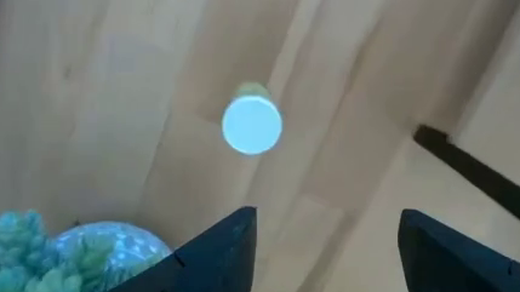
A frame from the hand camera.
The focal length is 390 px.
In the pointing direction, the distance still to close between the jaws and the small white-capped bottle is 2.9 in.
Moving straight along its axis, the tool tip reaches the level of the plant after 2.0 in.
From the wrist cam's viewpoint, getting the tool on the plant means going down.
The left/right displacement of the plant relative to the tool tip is 4.8 in left.
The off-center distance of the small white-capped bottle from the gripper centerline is 1.1 in left.
